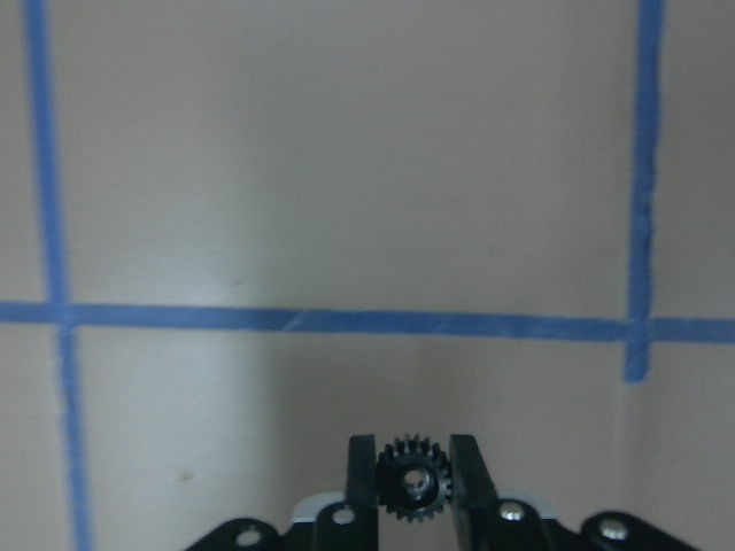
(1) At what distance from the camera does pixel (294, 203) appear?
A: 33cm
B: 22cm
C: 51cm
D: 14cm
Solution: B
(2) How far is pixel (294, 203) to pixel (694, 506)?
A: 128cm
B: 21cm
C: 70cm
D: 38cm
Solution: B
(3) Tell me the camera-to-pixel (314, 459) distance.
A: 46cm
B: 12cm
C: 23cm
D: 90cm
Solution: C
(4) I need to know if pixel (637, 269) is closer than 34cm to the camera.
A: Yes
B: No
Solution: A
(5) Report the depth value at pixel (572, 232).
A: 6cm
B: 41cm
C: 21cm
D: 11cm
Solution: C
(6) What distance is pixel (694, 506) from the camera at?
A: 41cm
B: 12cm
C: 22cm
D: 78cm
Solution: C
